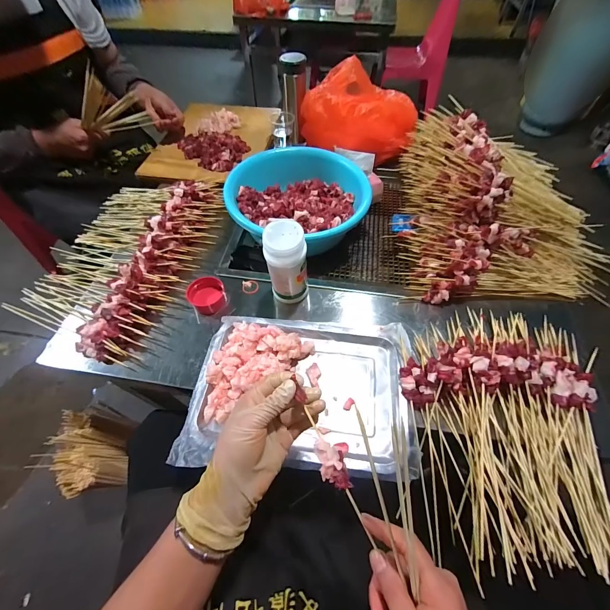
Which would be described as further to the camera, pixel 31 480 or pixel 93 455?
pixel 31 480

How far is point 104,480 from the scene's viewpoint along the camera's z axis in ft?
1.970

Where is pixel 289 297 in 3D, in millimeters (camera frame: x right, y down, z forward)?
(-28, -14, 530)

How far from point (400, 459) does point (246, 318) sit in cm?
31.5

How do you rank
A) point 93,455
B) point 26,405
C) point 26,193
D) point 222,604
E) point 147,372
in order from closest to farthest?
point 222,604
point 147,372
point 93,455
point 26,193
point 26,405

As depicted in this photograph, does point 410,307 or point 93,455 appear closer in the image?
point 410,307

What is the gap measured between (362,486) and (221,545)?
0.478 metres

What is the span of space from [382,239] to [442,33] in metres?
1.717

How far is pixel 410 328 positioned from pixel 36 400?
1259 millimetres

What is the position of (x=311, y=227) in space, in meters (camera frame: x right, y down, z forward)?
(0.013, -0.152, 0.561)

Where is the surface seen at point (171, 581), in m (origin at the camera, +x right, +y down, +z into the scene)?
(-0.111, 0.230, 0.237)

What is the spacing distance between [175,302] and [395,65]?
233.2cm

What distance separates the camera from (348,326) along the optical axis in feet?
1.622

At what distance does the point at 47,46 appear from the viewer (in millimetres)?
698

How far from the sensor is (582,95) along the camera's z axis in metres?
1.776

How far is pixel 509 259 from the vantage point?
51.5 centimetres

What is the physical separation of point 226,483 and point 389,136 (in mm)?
781

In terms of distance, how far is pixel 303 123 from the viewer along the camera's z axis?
30.19 inches

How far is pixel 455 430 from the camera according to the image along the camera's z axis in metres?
0.401

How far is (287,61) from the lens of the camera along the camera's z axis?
2.336 ft

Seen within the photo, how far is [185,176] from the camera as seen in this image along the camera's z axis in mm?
731

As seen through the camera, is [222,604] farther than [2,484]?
No

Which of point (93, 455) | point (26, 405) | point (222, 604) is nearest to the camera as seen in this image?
point (222, 604)
